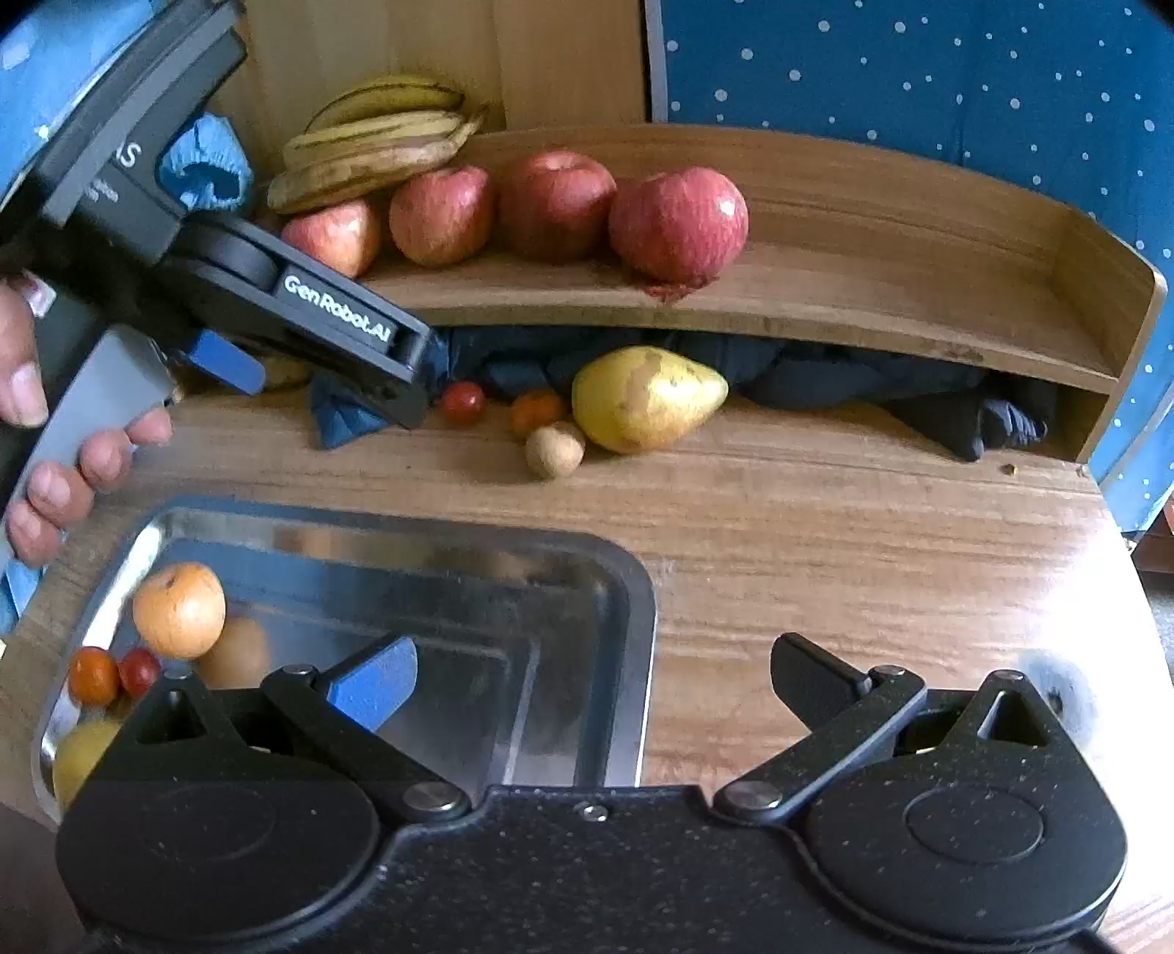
Question: Suppose this picture is shown in an ordinary, unmirrored preview. Does the red tomato @ (140, 667) appear on the right or left side of the yellow fruit @ (637, 398)?
[1] right
[2] left
Answer: [2]

Question: Scanning this photo from bottom to top, which do you reach first, the red tomato @ (140, 667) or the yellow fruit @ (637, 398)?
[1] the red tomato
[2] the yellow fruit
Answer: [1]

Question: Scanning the photo from top to bottom, do you reach the red tomato @ (140, 667) after the yellow fruit @ (637, 398)?
[1] no
[2] yes
Answer: [2]

Question: Sliding the red tomato @ (140, 667) straight sideways in the image until it meets the yellow fruit @ (637, 398), which direction would it travel: right or left?
[1] right
[2] left
Answer: [1]

